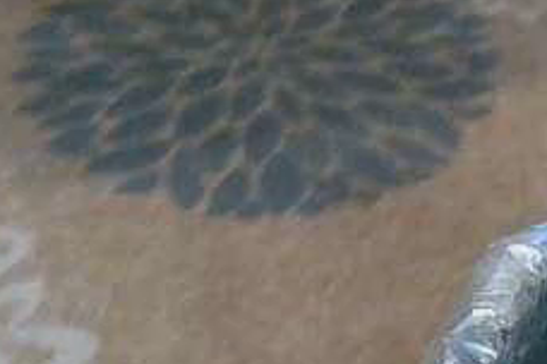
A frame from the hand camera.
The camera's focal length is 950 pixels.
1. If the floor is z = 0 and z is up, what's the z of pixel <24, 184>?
It's 0.0 inches up.
